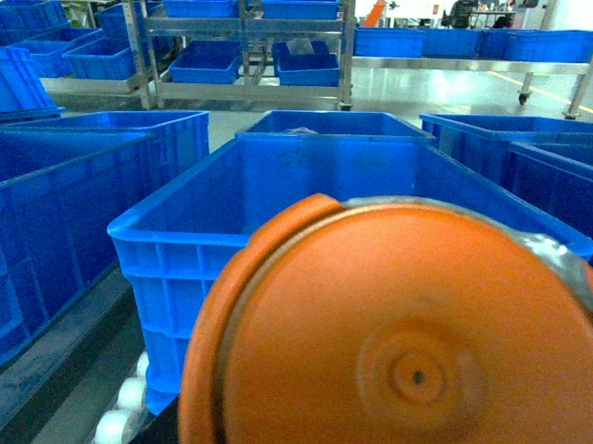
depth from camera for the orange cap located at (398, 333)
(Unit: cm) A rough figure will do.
7 cm.

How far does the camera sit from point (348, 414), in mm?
70 mm.

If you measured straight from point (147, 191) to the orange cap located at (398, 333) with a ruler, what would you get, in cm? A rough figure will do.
64 cm.

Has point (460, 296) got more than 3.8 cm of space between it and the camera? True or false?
True.

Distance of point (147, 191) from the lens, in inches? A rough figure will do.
25 in.

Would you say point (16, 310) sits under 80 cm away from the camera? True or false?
True.

